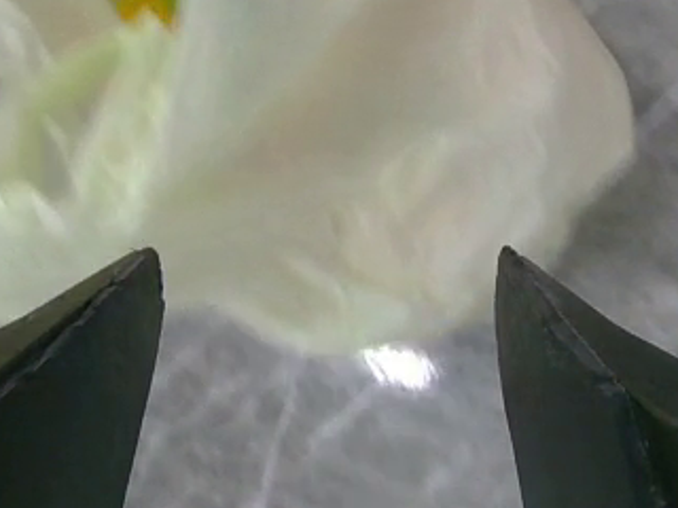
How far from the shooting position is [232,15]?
0.205 metres

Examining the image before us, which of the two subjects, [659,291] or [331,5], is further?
[659,291]

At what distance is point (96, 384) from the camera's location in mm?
115

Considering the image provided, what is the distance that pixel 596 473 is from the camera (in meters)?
0.087

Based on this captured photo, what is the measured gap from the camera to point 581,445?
0.093 meters

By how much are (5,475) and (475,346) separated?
33.0cm

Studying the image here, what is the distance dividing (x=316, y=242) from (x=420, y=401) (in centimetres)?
18.4

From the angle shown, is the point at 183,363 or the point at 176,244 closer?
the point at 176,244

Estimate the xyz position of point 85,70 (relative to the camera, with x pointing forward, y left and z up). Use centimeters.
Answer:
(26.8, 8.3, 6.0)

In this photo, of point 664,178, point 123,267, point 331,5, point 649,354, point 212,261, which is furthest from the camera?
point 664,178

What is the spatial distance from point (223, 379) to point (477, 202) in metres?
0.226

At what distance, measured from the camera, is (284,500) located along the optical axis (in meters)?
0.441

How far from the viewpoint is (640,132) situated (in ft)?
1.216

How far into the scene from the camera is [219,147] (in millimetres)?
218

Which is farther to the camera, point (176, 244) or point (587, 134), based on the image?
point (587, 134)

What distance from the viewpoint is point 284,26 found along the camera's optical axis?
0.776 feet

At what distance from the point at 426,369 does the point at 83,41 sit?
218mm

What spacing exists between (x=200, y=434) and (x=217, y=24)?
0.986ft

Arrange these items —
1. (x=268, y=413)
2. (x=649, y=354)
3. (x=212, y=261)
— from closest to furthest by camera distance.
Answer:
(x=649, y=354) → (x=212, y=261) → (x=268, y=413)

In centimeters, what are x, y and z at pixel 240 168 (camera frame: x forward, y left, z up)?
(23.0, 2.7, 2.4)

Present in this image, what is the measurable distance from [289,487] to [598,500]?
0.369m

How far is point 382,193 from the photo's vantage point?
26.1 cm

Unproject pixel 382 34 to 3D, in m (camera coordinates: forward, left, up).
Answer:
(0.268, -0.014, 0.072)
